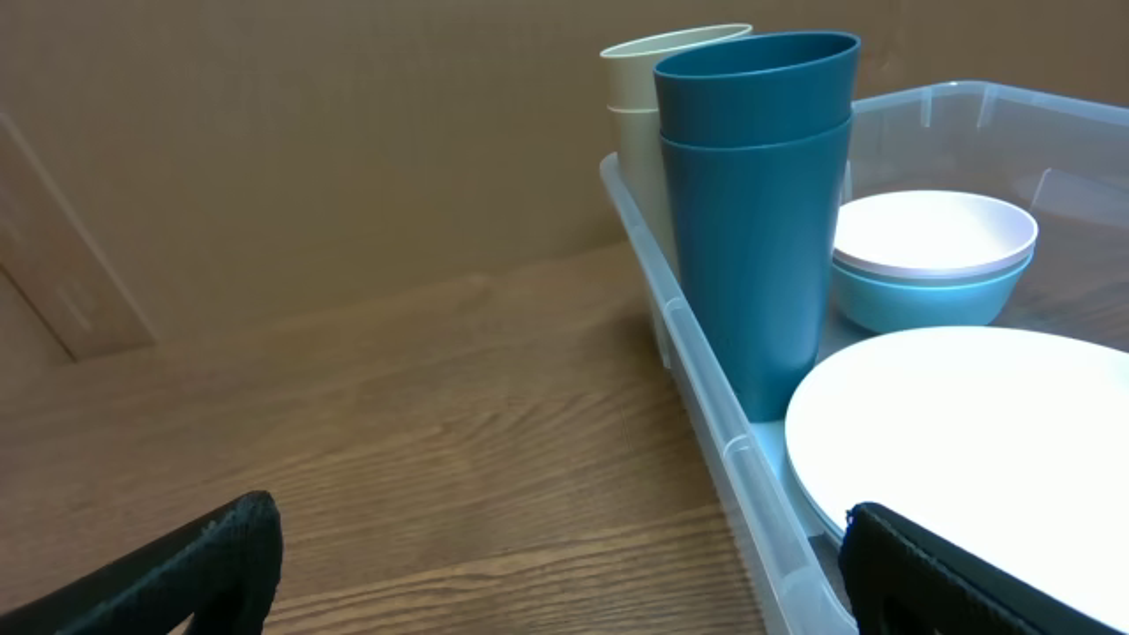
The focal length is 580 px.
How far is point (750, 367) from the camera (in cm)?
31.9
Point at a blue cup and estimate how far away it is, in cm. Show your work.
Pixel: (754, 90)
Edge pixels: (659, 101), (852, 80)
Span in the image = √((852 − 659)² + (101 − 80)²) = 194 px
True span ≈ 8.1 cm
Distance = focal length × true span ÷ span in the image = 580 × 8.1 ÷ 194 = 24.2 cm
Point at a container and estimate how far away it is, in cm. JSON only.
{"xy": [1020, 147], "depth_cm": 37.1}
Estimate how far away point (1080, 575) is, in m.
0.21
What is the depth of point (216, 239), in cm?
58.7
